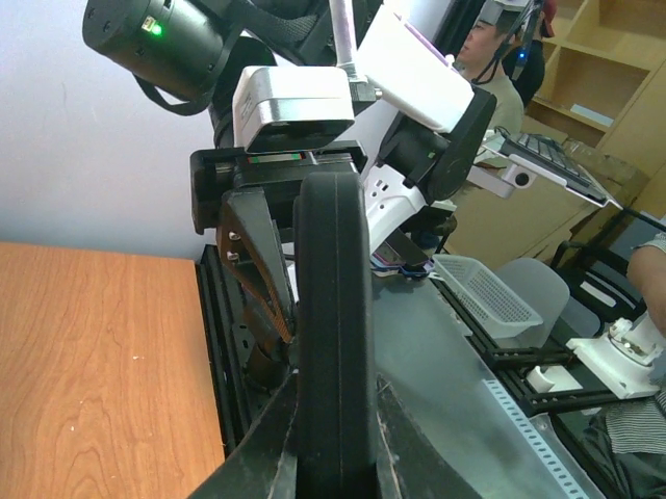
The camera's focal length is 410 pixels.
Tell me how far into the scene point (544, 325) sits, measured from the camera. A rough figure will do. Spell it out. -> one hundred twenty-seven centimetres
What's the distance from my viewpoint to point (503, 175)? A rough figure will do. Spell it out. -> seventy-three centimetres
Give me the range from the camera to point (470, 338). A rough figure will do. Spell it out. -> eighty-five centimetres
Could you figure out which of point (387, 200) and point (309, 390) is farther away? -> point (387, 200)
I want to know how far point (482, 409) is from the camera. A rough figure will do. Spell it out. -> sixty-eight centimetres
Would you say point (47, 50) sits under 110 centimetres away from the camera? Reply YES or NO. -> YES
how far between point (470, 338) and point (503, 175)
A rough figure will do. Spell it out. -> thirty-four centimetres
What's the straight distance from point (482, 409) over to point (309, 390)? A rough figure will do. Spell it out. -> seventy-two centimetres
